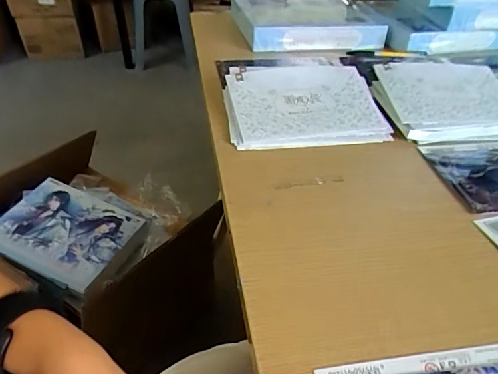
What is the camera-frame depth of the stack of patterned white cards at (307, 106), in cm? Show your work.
Opposite edges: (229, 133), (389, 124)
True size across the view ≈ 20.0 cm
Size in pixels = √((389 - 229)² + (133 - 124)²) = 160 px
Focal length ≈ 410 px
Depth = focal length · true size / size in pixels = 410 · 20.0 / 160 = 51.2 cm
